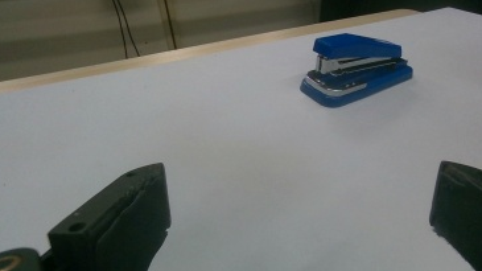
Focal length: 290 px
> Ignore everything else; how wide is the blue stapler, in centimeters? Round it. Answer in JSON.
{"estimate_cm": 7}
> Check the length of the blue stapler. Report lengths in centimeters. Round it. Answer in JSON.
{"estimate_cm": 11}
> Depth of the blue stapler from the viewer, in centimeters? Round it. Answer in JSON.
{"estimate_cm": 30}
